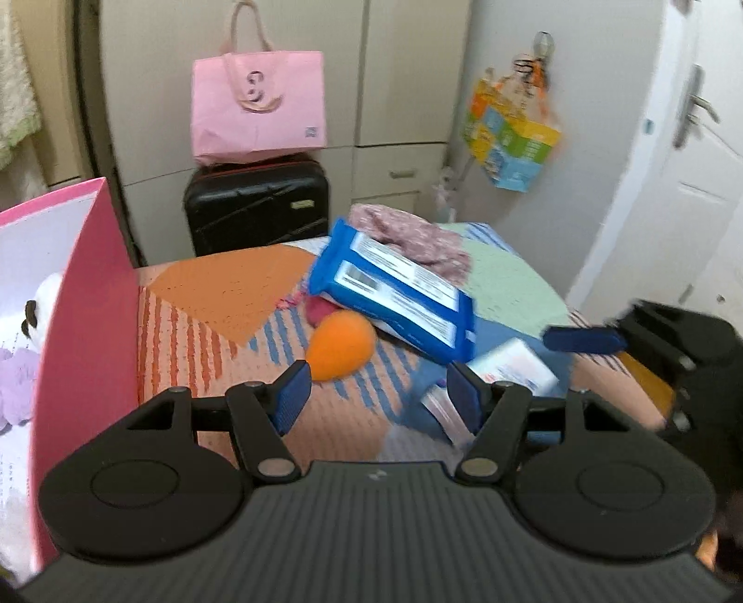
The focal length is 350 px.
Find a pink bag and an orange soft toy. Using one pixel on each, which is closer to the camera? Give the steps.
Pink bag: pixel (256, 105), depth ≈ 66.8 cm
Orange soft toy: pixel (342, 344), depth ≈ 20.6 cm
Compare the depths: 20.6 < 66.8
Closer to the camera: orange soft toy
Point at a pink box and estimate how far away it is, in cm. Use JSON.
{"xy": [94, 262], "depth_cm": 15.4}
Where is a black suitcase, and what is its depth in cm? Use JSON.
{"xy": [272, 202], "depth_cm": 73.0}
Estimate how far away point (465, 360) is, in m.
0.227
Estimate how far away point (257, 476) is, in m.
0.059
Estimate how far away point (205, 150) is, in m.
0.655
